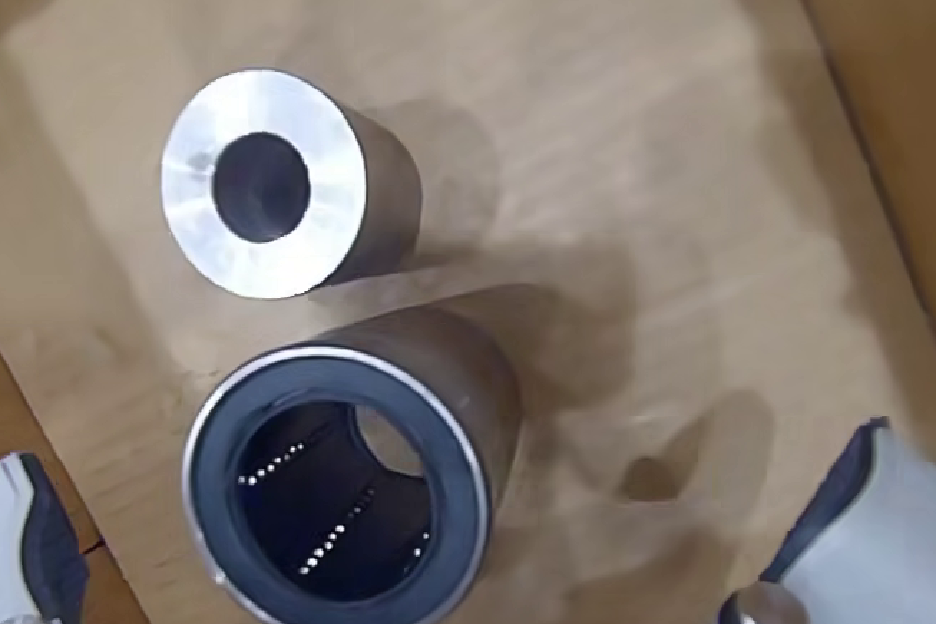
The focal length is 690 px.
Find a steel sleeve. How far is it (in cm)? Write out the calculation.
Location: (290, 185)
Endpoints: (229, 290), (341, 103)
Size in the image = sqrt((341 - 229)**2 + (290 - 103)**2) = 218 px
Actual size ~ 3.7 cm
Distance = focal length * actual size / size in the image = 690 * 3.7 / 218 = 11.7 cm
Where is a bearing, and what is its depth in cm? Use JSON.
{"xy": [336, 502], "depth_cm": 14.3}
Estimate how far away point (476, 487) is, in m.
0.10
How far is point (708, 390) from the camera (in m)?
0.15
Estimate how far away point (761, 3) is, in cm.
13.6
